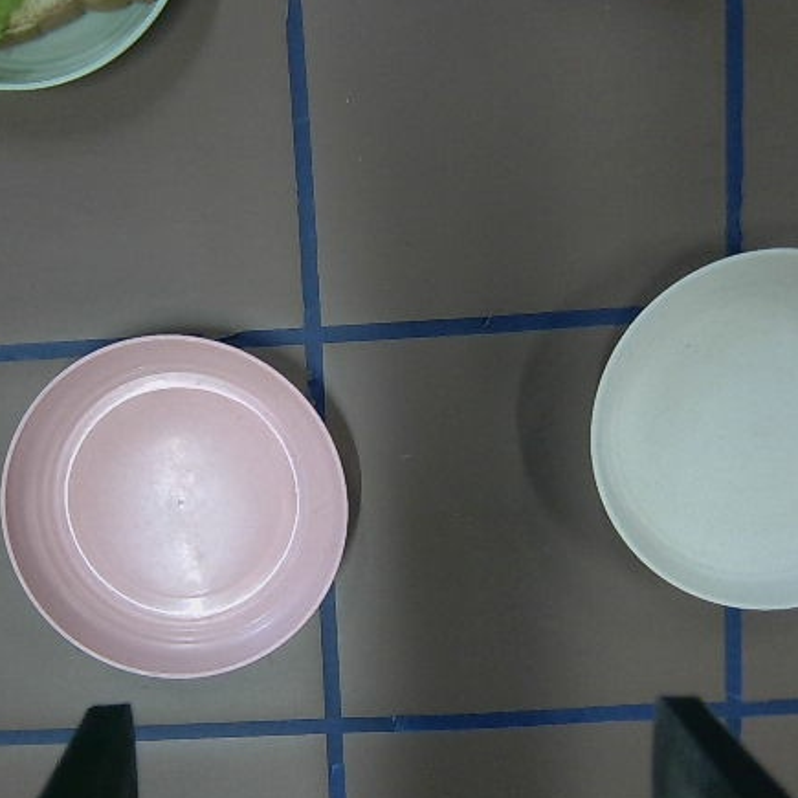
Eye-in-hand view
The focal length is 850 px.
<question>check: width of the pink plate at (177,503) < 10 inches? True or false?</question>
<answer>true</answer>
